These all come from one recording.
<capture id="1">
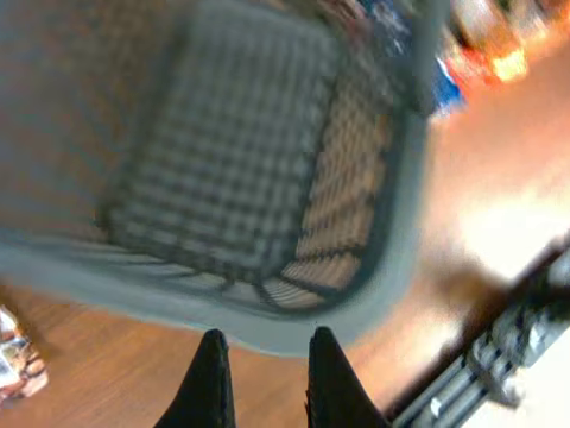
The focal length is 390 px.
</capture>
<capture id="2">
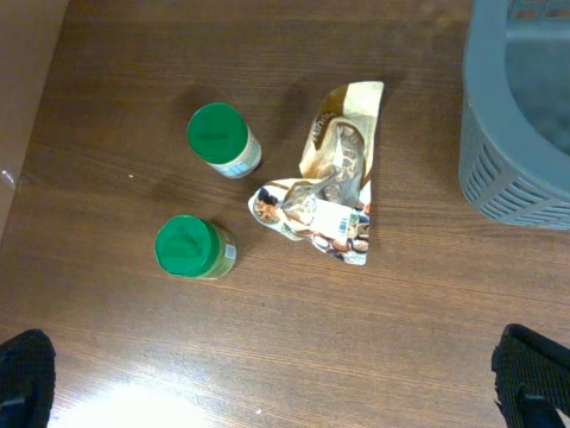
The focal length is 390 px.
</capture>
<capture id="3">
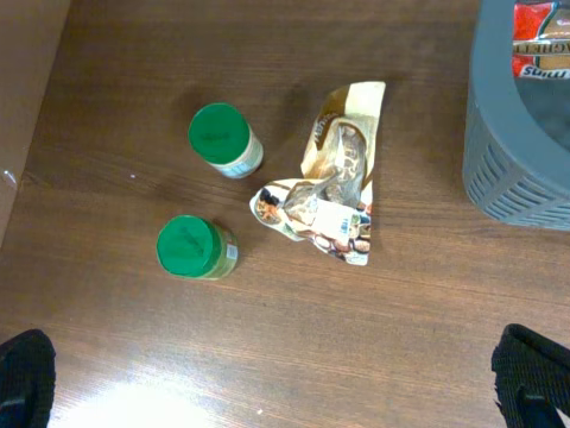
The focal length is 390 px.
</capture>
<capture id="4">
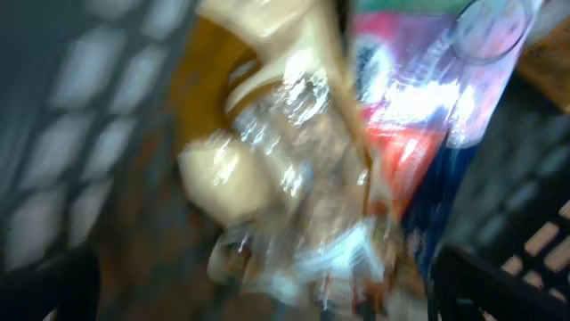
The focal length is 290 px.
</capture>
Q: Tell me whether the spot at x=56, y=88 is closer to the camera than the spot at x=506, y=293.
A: Nope.
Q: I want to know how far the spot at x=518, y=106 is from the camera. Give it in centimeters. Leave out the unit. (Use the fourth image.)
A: 24.1
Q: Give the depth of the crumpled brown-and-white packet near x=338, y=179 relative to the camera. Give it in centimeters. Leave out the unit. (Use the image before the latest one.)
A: 44.2
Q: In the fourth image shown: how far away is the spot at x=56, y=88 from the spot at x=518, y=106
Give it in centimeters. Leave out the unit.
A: 39.1
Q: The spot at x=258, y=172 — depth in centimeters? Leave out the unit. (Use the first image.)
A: 48.4
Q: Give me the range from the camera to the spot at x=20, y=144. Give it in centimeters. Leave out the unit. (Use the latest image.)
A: 24.5
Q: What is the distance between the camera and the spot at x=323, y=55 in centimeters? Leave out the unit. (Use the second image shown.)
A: 51.5
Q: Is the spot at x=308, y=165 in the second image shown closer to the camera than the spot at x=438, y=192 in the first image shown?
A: Yep.
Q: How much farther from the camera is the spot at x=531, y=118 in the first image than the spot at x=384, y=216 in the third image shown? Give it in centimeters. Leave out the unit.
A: 12.5
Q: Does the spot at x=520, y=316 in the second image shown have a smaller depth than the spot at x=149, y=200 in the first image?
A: Yep.
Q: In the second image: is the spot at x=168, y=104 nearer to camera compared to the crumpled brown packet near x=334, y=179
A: Nope.
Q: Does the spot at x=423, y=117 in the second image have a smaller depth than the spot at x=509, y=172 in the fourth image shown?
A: Nope.
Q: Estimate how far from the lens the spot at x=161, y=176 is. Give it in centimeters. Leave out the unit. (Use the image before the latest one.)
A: 53.6
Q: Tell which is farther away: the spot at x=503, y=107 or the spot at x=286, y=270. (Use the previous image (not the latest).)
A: spot at x=286, y=270
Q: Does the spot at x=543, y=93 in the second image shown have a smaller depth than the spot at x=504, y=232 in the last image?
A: Nope.
